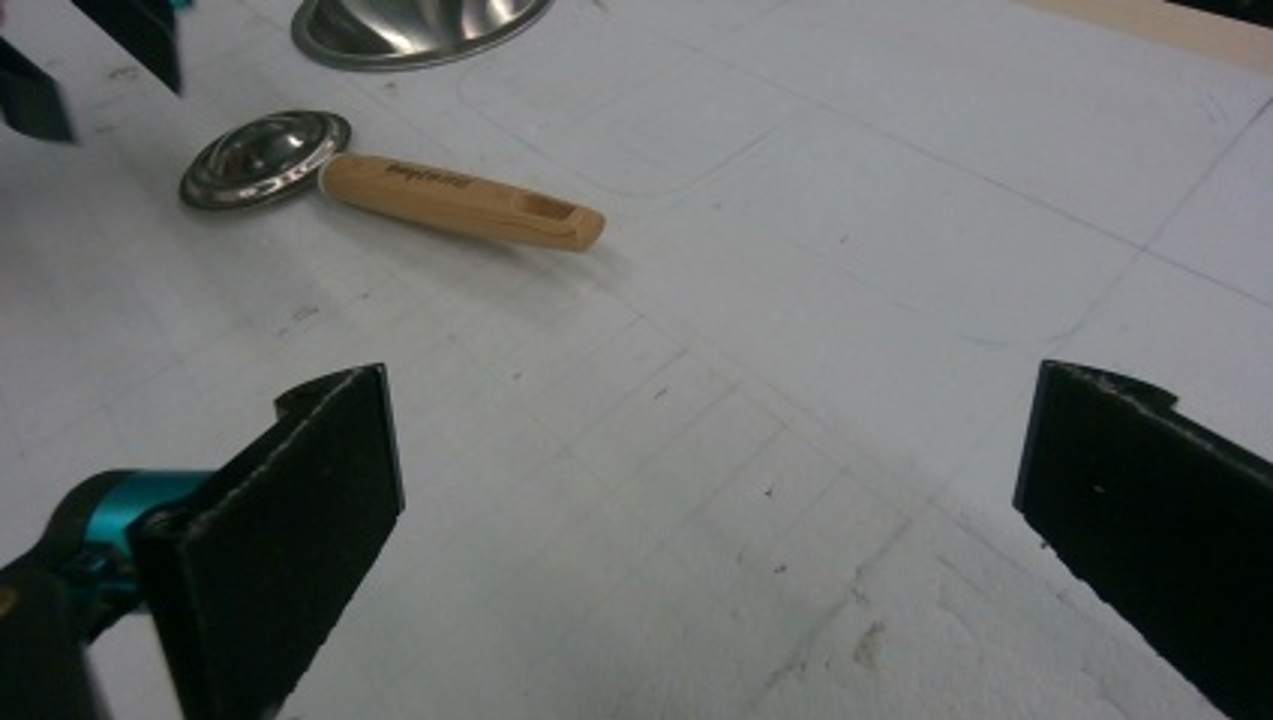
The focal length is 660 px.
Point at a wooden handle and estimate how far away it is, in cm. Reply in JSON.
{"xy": [439, 199], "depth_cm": 21.9}
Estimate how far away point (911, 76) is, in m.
0.28
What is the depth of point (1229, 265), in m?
0.20
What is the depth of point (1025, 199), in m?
0.23
